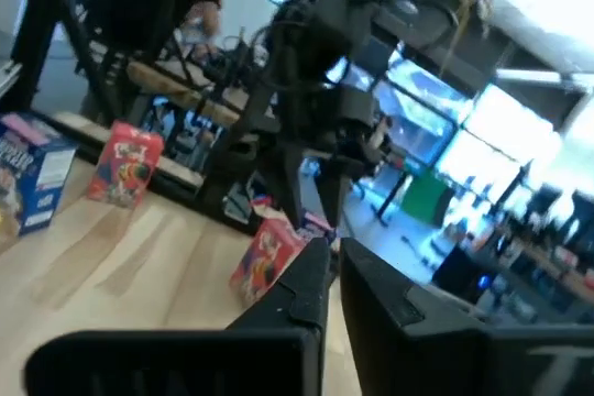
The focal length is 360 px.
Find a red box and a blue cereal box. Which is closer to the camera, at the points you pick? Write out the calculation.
Red box: at (131, 153), depth ≈ 53.5 cm
Blue cereal box: at (29, 154), depth ≈ 38.1 cm
Compare the depths: 38.1 < 53.5
Answer: blue cereal box
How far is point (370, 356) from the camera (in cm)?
7.5
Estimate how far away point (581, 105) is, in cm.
420.9
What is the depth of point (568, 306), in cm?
300.5
